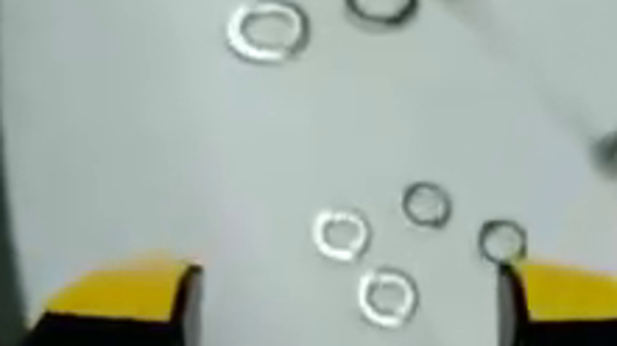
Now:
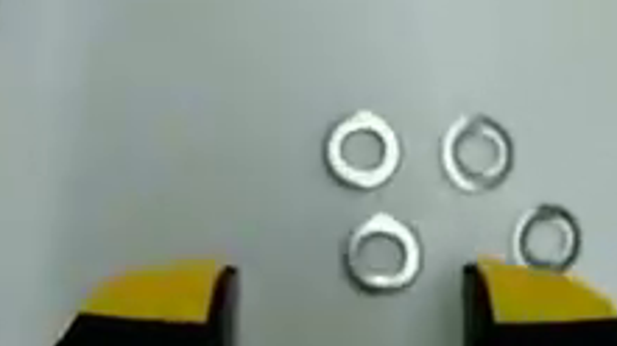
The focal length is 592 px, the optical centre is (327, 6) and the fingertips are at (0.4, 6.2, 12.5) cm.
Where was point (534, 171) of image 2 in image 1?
[470, 203]
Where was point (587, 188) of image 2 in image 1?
[512, 201]
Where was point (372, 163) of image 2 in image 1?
[351, 239]
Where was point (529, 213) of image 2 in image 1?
[478, 232]
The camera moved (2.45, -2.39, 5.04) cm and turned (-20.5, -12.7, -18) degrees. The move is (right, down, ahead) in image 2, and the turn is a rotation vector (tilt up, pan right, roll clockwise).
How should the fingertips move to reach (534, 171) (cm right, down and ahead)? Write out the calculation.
Match in image 1: (470, 203)
Lens distortion: large, but it mostly cancels out here
With the camera's turn undone = (470, 203) rotated by (20.5, 12.7, 18) degrees = (566, 48)
Parallax in y = 48 - 171 = -123 px
Pixels from centre = 48 - 6 = 42 px
Depth = (focal length * move down - pixels from centre * move ahead) / parallax = (592 * (-2.39) - 42 * 5.04) / (-123) = (-1414.88 - 211.68) / (-123) = -1626.56 / (-123) = 13.2 cm
Right of the camera ~ 5.0 cm
Down from the camera ~ 4.0 cm
Offset = (right, down, depth) - fingertips = (5.0, 4.0, 13.2) - (0.4, 6.2, 12.5) = (4.6, -2.2, 0.7) cm
Is that point where the fingertips would close? no
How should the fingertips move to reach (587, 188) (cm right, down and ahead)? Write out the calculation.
Match in image 1: (512, 201)
Lens distortion: large, but it mostly cancels out here
With the camera's turn undone = (512, 201) rotated by (20.5, 12.7, 18) degrees = (609, 61)
Parallax in y = 61 - 188 = -127 px
Pixels from centre = 61 - 6 = 55 px
Depth = (focal length * move down - pixels from centre * move ahead) / parallax = (592 * (-2.39) - 55 * 5.04) / (-127) = (-1414.88 - 277.2) / (-127) = -1692.08 / (-127) = 13.3 cm
Right of the camera ~ 6.5 cm
Down from the camera ~ 4.5 cm
Offset = (right, down, depth) - fingertips = (6.5, 4.5, 13.3) - (0.4, 6.2, 12.5) = (6.1, -1.7, 0.8) cm
Is that point where the fingertips would close? no
